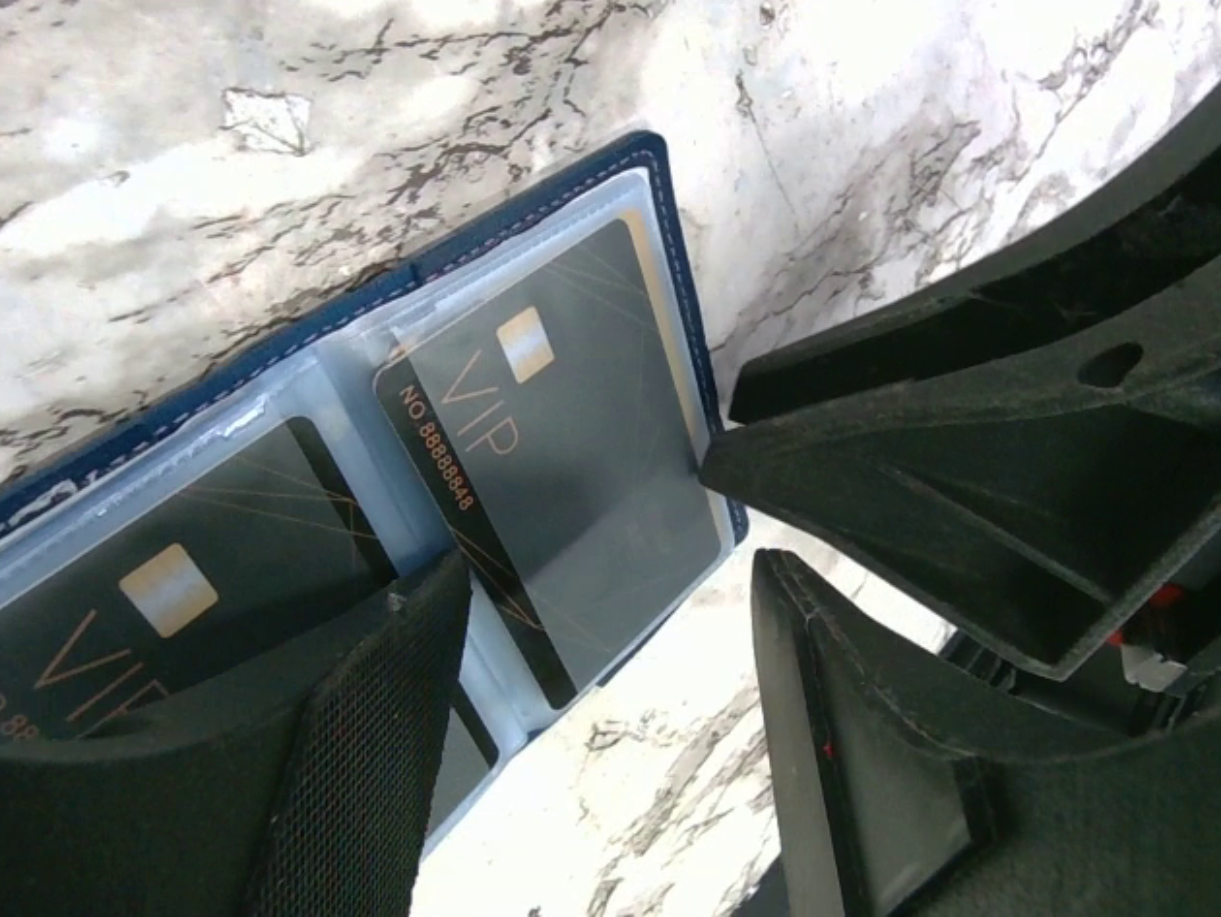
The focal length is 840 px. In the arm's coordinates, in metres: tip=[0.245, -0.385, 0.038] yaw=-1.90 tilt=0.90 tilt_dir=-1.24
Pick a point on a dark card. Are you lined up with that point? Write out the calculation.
Dark card: pixel (250, 559)
Where the gripper would land, going straight down: (552, 539)
Offset right in the image ≈ -0.053 m
Offset up in the image ≈ 0.015 m (measured in the arm's xy plane; from this camera angle, the point appears below the landing spot)
Image right, in the arm's axes = (cos(yaw), sin(yaw)) = (cos(-1.90), sin(-1.90)) = (-0.323, -0.946)
Image up, in the arm's axes = (-sin(yaw), cos(yaw)) = (0.946, -0.323)
Move = offset right × image right + offset up × image up = -0.053 × (-0.323, -0.946) + 0.015 × (0.946, -0.323) = (0.031, 0.045) m
Target = tip + move = (0.245, -0.385) + (0.031, 0.045) = (0.276, -0.340) m
Length of the move = √(0.031² + 0.045²) = 0.055 m
Lined up (within 0.02 m)? 0.055 ≥ 0.02, so no
